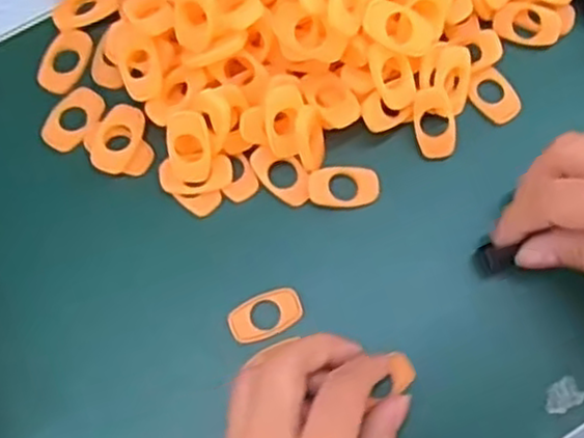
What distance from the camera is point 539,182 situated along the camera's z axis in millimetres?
310

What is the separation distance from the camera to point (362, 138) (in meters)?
0.354

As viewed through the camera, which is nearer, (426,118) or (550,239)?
(550,239)

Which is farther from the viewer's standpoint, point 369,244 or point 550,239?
point 369,244

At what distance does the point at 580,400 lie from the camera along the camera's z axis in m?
0.321

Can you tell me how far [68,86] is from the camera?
14.67 inches

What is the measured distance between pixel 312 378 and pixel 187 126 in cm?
12.6

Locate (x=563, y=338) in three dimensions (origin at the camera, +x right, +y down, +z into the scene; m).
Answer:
(0.124, 0.054, 0.330)

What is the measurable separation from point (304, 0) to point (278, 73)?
0.147ft

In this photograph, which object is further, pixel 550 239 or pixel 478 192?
pixel 478 192

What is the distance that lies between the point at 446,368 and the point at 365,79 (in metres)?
0.137

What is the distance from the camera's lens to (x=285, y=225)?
35.2 cm

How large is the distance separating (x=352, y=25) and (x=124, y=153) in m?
0.121

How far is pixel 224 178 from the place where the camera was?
352 mm

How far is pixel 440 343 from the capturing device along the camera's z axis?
0.338 metres

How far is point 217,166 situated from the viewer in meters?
0.351

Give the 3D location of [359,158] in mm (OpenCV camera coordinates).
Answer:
(32, -29, 353)

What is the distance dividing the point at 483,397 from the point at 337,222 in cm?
10.4

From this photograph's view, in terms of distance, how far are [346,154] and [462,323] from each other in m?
0.096

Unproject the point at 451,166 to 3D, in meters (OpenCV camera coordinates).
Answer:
(0.076, -0.025, 0.352)

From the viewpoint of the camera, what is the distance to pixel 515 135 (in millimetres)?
356
